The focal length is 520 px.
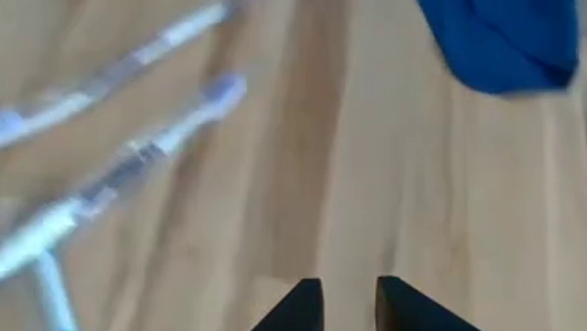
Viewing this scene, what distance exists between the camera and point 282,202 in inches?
11.52

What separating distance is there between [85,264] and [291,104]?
0.151 metres

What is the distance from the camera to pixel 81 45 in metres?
0.329

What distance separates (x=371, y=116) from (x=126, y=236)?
0.161 metres

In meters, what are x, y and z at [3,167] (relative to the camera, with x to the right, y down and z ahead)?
(-0.158, 0.002, 0.286)

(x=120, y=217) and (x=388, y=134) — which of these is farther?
(x=388, y=134)

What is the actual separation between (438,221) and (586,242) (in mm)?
91

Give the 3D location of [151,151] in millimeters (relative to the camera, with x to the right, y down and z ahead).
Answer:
(-81, -7, 299)

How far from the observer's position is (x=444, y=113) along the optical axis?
0.332 meters

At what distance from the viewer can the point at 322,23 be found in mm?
357

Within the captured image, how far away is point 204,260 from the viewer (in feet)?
0.896

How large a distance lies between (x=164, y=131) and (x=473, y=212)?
7.38 inches

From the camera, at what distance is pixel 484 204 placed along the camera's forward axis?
304 millimetres

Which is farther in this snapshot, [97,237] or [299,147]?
[299,147]

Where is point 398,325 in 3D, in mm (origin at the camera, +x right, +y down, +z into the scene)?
(17, 26, 83)

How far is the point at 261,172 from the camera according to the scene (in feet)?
0.985

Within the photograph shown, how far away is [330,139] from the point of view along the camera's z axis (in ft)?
1.033

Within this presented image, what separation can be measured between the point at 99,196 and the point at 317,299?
0.736 ft

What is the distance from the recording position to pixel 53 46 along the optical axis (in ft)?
1.071

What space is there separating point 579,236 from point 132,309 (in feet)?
0.845

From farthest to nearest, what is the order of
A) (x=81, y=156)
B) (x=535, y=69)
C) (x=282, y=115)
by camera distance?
(x=535, y=69), (x=282, y=115), (x=81, y=156)

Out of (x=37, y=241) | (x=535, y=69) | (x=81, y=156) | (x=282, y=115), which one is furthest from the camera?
(x=535, y=69)

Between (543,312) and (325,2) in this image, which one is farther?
(325,2)
